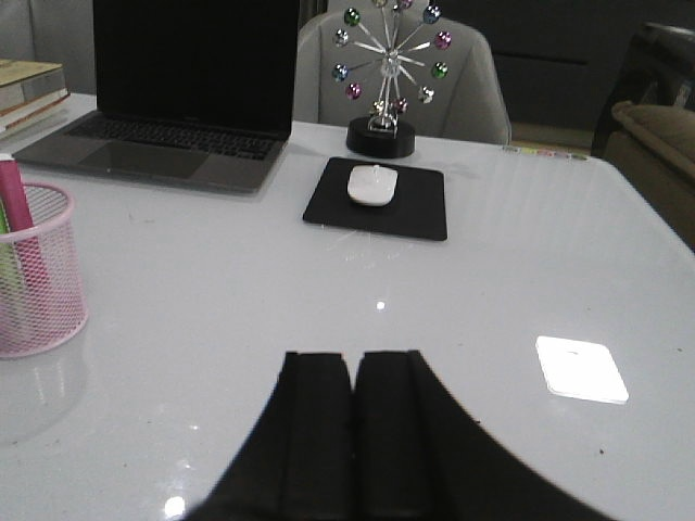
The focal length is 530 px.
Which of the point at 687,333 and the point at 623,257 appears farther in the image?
the point at 623,257

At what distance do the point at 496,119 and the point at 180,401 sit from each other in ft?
2.421

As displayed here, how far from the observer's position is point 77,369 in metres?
0.376

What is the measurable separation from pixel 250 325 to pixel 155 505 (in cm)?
16.2

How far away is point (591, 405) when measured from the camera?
0.393 meters

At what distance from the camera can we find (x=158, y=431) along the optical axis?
0.338 metres

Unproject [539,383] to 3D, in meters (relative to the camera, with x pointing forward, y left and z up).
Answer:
(0.407, -0.148, -0.103)

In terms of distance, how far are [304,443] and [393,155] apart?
724 millimetres

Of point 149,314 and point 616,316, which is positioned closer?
point 149,314

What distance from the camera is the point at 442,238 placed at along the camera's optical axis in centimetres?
58.7

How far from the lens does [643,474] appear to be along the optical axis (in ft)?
1.125

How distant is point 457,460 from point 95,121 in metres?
0.816

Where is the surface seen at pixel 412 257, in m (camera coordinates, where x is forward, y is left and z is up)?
(0.551, -0.070, -0.010)

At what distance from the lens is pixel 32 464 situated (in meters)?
0.310

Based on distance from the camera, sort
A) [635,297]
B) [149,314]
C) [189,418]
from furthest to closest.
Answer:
[635,297], [149,314], [189,418]

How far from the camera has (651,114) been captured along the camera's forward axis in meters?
1.451

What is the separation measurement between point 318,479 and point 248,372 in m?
0.321

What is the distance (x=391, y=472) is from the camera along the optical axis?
0.083 metres

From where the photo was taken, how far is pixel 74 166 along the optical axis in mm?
642

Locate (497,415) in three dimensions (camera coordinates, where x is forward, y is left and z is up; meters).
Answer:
(0.375, -0.107, -0.117)

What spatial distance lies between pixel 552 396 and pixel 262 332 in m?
0.225

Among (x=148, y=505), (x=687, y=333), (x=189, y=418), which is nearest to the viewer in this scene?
(x=148, y=505)

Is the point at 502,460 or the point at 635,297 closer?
the point at 502,460
